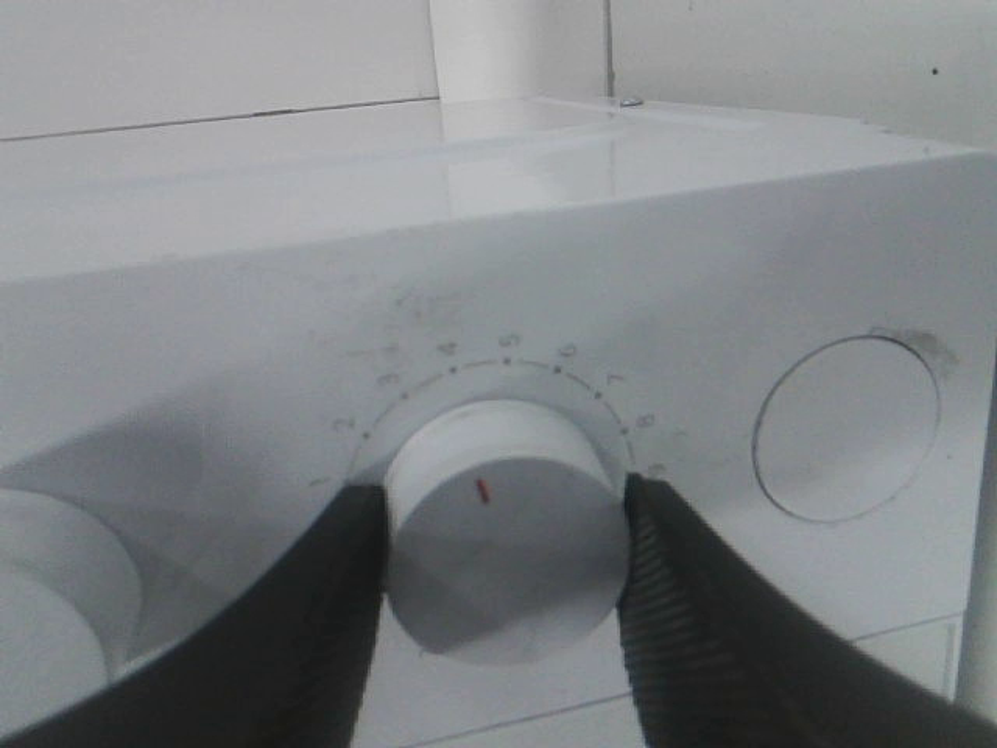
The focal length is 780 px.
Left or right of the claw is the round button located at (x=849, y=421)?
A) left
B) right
B

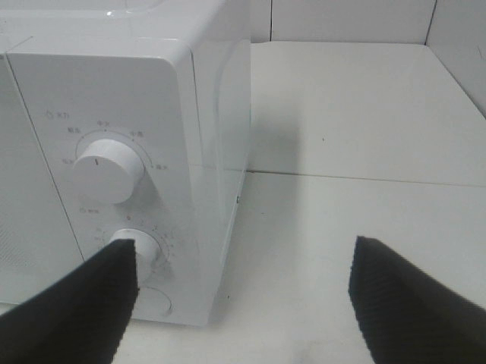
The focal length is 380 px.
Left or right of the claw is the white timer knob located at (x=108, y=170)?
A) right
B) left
B

